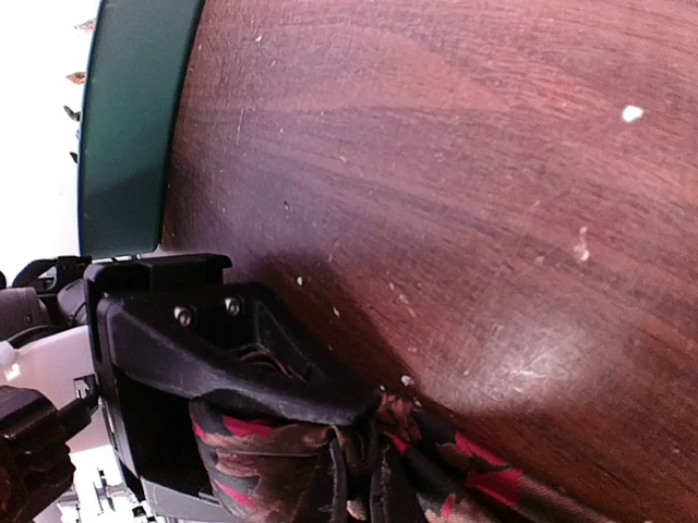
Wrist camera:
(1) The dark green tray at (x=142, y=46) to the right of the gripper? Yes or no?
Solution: No
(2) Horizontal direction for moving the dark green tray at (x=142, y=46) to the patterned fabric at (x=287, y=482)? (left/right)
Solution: Right
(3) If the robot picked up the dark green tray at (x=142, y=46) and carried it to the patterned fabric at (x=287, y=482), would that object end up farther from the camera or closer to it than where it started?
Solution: Closer
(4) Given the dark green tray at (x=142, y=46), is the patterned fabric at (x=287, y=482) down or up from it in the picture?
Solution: Down
